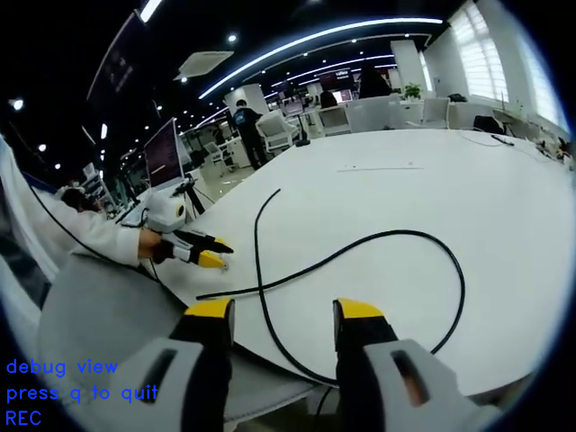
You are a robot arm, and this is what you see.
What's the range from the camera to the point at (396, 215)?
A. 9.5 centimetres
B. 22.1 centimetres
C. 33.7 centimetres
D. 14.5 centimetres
C.
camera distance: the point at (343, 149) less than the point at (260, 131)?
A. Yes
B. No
A.
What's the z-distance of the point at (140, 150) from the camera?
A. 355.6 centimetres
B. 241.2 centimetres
A.
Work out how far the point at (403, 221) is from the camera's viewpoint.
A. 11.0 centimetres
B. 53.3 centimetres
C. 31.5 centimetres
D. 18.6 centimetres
C.
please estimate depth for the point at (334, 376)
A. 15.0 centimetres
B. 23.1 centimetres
A.
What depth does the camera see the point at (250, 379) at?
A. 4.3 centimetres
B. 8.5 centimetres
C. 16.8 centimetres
C.
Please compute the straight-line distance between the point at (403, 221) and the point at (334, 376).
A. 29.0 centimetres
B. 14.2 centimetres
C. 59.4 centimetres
A.
